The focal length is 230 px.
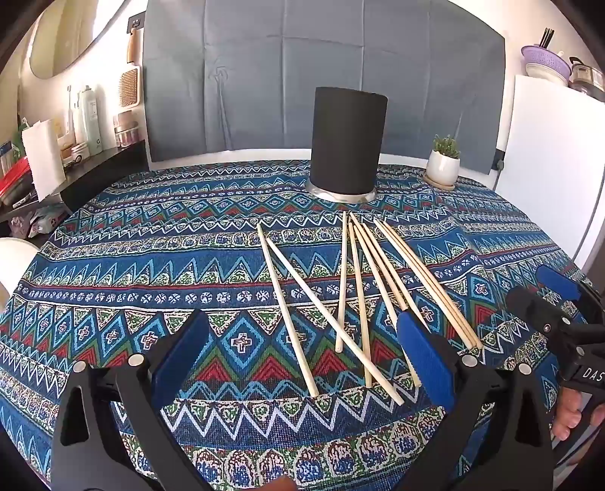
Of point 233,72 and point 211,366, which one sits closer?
point 211,366

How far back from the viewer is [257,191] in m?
0.347

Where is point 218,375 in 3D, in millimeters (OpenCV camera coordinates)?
(-52, 80, 122)

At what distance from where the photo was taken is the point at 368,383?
122mm

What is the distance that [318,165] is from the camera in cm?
32.5

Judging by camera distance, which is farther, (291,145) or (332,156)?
(291,145)

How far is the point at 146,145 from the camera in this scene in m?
0.506

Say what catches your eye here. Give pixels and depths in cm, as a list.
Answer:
- black holder [345, 143]: 28.6 cm
- patterned bench [151, 272]: 19.1 cm

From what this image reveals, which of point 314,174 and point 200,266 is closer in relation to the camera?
point 200,266

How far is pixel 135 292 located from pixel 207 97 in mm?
520

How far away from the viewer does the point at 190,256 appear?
0.703ft

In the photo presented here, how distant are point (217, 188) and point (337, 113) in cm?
22.1

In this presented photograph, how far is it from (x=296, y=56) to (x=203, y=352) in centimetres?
61.0

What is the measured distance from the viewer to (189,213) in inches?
11.13

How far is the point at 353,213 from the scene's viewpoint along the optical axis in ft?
0.976

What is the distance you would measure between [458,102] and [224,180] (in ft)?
2.384

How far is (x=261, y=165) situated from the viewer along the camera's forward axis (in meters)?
0.446

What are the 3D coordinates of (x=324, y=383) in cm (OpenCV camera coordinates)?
(1.4, 8.4, 12.4)
